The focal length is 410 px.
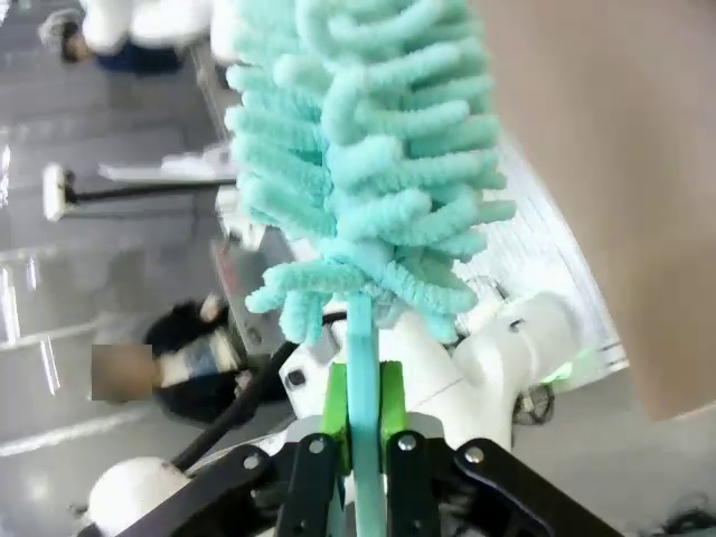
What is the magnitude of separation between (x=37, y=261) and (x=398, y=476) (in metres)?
3.24

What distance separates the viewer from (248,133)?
11.1 centimetres

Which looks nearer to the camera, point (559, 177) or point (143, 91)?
point (559, 177)

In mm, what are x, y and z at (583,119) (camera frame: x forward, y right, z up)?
(442, 295, 207)

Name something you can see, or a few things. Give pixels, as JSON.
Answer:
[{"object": "fluffy teal duster", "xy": [358, 168]}]

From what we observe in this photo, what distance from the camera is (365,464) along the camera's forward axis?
11.5cm

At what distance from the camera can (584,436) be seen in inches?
51.01

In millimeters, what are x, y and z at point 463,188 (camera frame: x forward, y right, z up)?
(113, 31, 26)

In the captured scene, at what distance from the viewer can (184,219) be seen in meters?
3.33

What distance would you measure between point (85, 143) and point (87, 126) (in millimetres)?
191

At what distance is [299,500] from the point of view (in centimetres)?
8.2

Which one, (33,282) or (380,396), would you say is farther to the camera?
(33,282)

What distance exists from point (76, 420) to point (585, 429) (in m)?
2.68

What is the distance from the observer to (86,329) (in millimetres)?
2379

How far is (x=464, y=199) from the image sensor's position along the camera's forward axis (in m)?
0.11

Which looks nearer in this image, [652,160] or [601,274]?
[652,160]

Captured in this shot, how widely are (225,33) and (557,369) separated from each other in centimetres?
89.5

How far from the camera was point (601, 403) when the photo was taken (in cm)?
123.6
